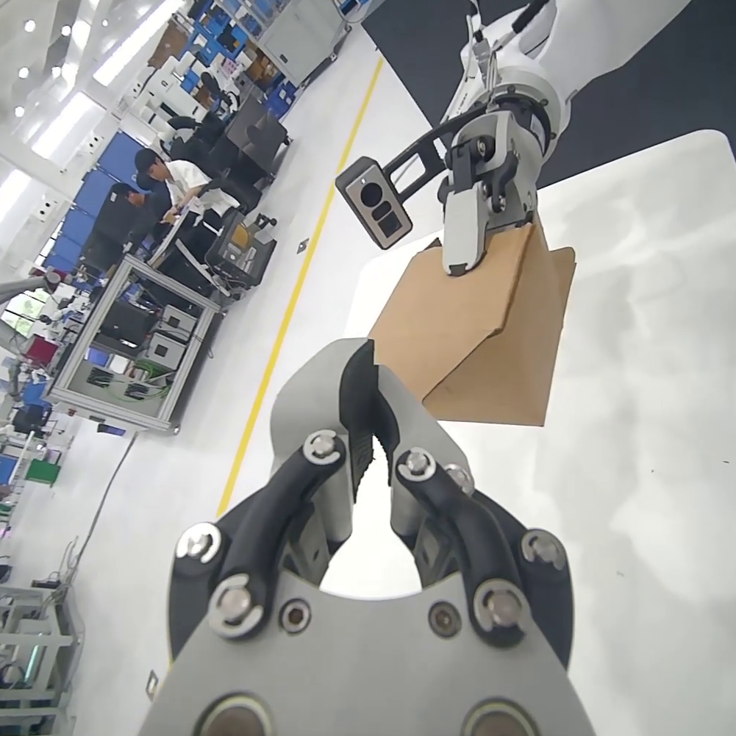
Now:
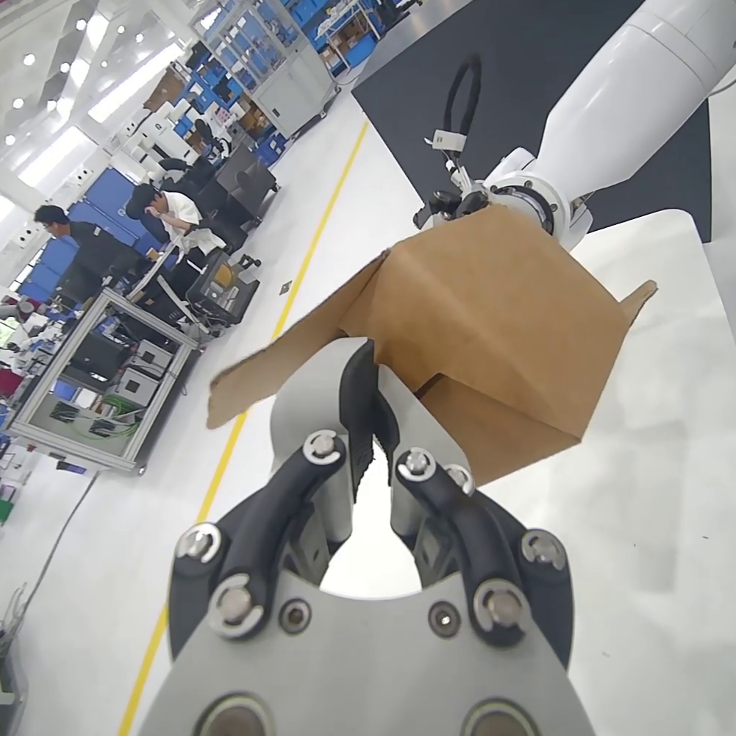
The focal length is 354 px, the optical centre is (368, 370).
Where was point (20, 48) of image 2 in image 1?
[19, 15]
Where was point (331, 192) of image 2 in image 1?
[345, 141]
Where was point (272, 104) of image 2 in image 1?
[279, 50]
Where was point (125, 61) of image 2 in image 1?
[126, 18]
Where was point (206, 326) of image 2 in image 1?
[227, 289]
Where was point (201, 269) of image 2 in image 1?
[218, 231]
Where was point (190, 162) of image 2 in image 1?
[198, 119]
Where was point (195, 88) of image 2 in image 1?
[199, 40]
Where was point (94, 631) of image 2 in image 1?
[143, 576]
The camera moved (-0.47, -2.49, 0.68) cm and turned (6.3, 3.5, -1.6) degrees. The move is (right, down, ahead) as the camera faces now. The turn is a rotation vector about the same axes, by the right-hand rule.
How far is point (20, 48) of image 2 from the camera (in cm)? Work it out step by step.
Same point in image 1: (19, 15)
Lens distortion: too large to triangulate
Estimated depth ≈ 404.9 cm
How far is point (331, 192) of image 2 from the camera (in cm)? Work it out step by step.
Same point in image 1: (345, 141)
Lens distortion: small
With the camera's turn undone = (345, 141) rotated by (-6.3, -3.5, 1.6) degrees = (331, 191)
Shift in y = 191 - 192 = -1 px, too small to triangulate
Estimated depth ≈ 321.7 cm
